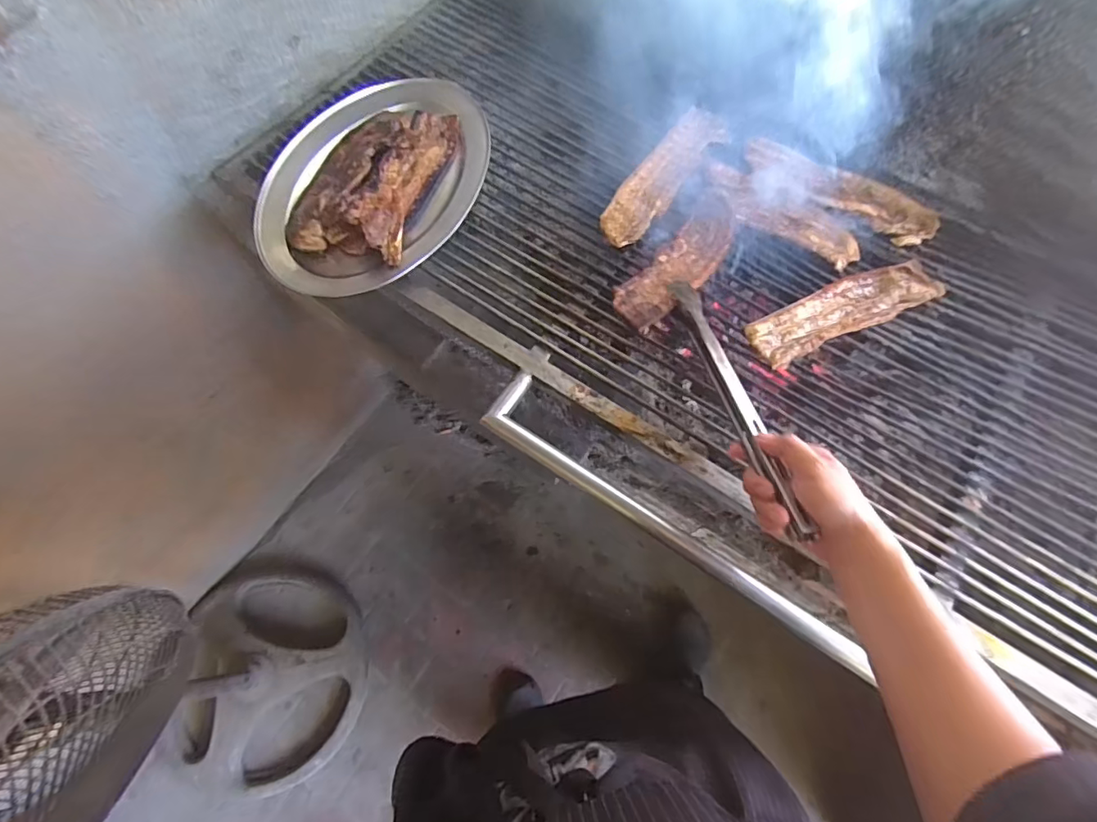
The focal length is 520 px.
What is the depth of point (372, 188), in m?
0.664
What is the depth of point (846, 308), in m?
0.649
